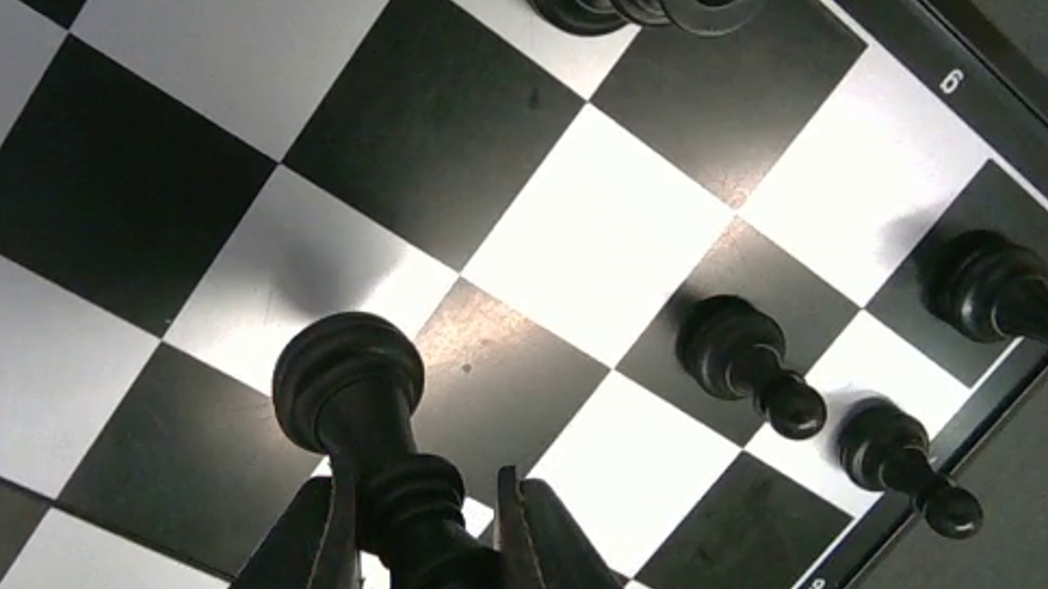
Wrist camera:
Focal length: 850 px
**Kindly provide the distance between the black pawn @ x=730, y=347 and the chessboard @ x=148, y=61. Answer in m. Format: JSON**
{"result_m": 0.096}

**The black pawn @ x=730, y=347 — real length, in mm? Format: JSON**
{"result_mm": 25}

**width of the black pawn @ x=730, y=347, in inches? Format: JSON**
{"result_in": 0.5}

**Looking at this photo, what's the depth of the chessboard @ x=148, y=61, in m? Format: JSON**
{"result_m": 0.110}

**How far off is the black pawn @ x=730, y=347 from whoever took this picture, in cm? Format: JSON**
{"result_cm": 13.3}

